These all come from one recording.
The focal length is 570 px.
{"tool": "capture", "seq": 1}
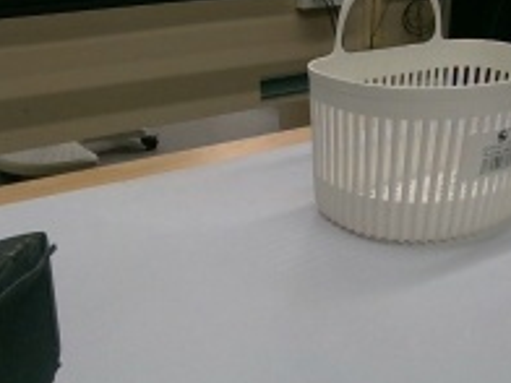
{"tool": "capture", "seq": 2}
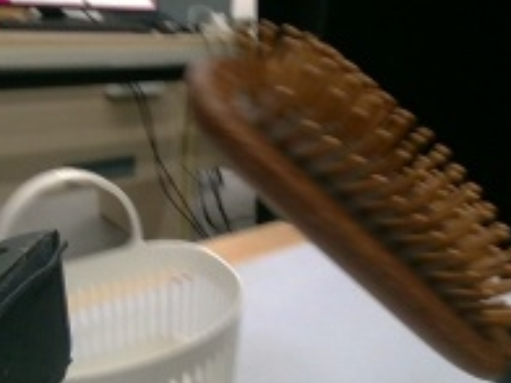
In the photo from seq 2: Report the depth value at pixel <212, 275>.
Depth: 36.3 centimeters.

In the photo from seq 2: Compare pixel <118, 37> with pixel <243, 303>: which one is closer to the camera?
Closer: pixel <243, 303>

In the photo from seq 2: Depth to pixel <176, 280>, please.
Close to 37.8 centimeters.

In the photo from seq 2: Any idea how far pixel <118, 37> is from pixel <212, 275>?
Roughly 135.4 centimeters.

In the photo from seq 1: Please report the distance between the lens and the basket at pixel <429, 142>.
That's 31.8 centimeters.

